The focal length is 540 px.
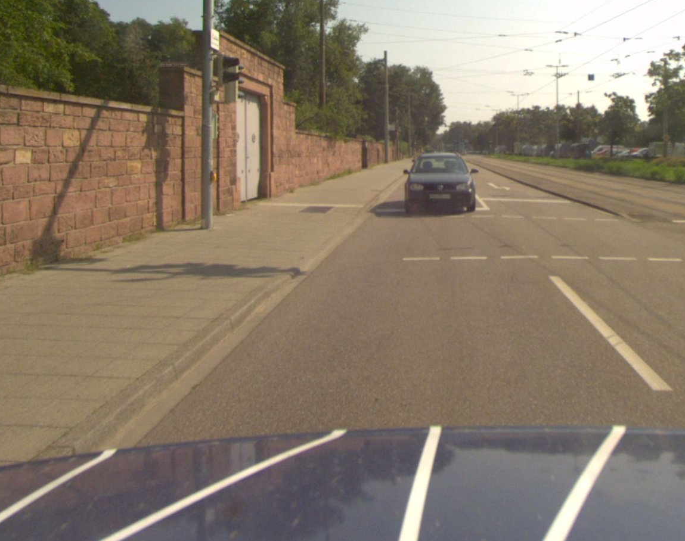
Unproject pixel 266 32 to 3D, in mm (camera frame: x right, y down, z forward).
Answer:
(-6909, -21723, 48505)

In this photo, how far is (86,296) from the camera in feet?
21.4

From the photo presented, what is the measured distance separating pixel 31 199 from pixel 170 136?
3.46 meters

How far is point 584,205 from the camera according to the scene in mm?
15022

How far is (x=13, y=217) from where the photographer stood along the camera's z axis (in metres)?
6.91

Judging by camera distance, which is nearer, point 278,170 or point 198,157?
point 198,157

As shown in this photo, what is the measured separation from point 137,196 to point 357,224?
4.56 meters

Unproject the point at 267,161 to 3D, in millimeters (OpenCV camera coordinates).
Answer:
(-2027, -3073, 15528)

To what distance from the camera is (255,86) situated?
46.1ft

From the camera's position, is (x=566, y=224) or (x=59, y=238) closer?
(x=59, y=238)

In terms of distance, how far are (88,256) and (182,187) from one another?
9.16 ft

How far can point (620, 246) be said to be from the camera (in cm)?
869

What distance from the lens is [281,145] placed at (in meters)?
16.2

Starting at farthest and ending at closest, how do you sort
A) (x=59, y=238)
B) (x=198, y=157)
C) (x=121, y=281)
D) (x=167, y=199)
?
(x=198, y=157)
(x=167, y=199)
(x=59, y=238)
(x=121, y=281)

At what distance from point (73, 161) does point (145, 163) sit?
1.69m

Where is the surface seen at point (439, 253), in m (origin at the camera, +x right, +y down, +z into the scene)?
(1.58, -0.27, 8.60)

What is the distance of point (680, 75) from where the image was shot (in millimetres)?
37537

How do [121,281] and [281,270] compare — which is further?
[281,270]

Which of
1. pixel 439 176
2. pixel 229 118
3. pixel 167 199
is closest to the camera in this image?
pixel 167 199

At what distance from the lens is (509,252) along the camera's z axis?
833 centimetres

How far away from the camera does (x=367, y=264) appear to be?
8086 millimetres

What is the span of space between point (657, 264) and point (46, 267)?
8.05m

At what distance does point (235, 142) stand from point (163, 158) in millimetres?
3134
